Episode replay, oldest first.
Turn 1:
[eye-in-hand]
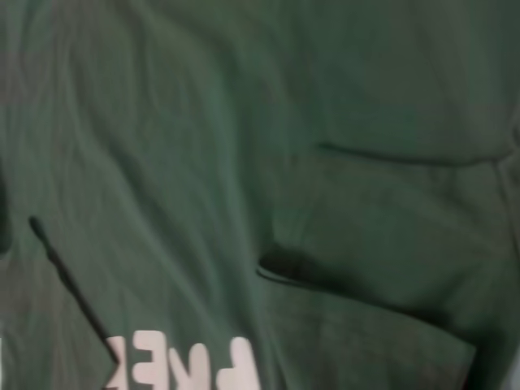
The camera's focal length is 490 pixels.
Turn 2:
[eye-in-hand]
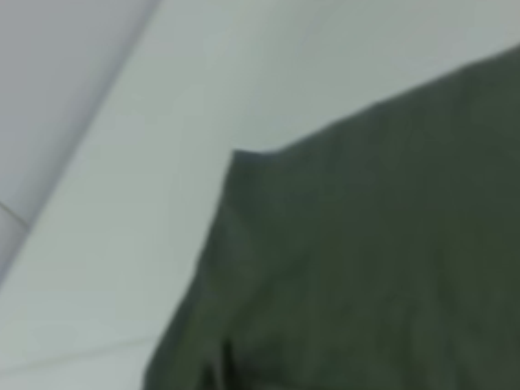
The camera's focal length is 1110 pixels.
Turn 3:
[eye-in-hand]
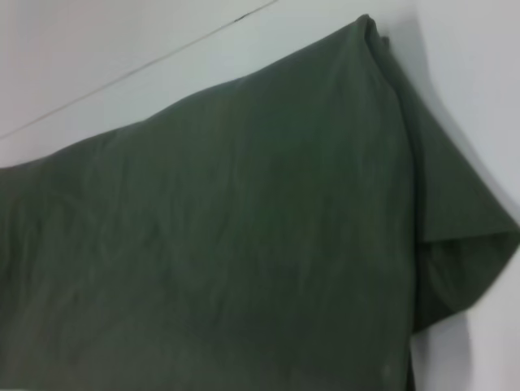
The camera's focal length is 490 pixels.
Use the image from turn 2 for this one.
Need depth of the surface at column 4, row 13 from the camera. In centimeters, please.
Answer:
114.7 centimetres
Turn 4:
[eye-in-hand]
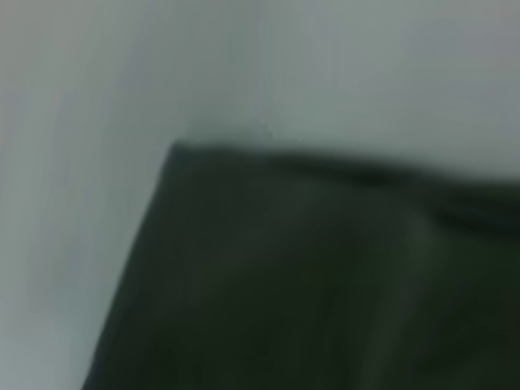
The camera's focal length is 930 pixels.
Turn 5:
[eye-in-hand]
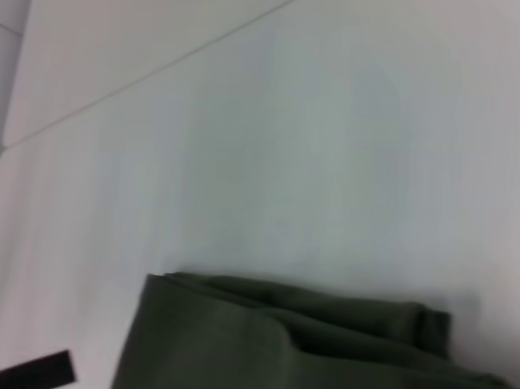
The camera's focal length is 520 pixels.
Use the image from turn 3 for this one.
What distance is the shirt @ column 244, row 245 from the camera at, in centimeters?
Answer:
33.2 centimetres
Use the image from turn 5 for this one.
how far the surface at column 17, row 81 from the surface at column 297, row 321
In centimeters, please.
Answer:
69.8 centimetres
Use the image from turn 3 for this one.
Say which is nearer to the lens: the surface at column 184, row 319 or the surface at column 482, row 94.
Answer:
the surface at column 482, row 94
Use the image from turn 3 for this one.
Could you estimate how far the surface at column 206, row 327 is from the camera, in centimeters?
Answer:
32.4 centimetres
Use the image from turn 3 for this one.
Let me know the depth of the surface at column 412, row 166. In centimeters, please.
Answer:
27.7 centimetres
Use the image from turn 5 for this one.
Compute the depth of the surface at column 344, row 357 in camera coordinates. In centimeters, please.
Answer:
22.7 centimetres
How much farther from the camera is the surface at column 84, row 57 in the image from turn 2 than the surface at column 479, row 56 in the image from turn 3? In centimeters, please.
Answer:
92.3 centimetres
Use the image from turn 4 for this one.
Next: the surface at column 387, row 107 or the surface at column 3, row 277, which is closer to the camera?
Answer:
the surface at column 387, row 107
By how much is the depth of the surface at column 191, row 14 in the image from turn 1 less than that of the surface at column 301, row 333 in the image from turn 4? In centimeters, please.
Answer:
6.4 centimetres
